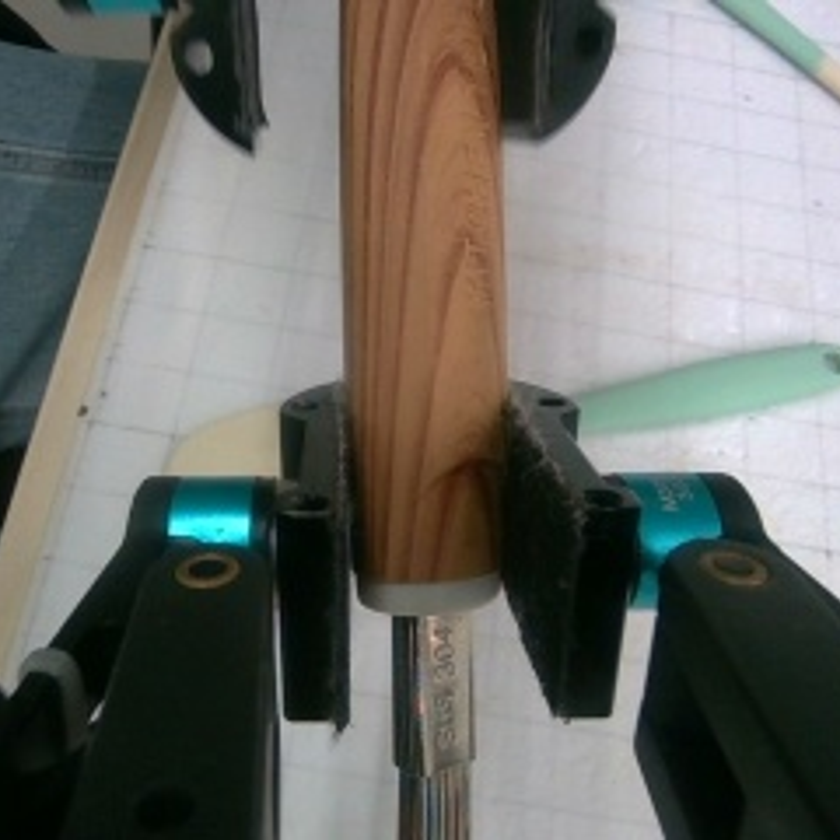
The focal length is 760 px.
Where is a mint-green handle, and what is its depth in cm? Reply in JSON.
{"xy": [743, 383], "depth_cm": 22.6}
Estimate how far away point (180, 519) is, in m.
0.078
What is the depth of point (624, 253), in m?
0.247
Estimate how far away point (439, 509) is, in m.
0.091
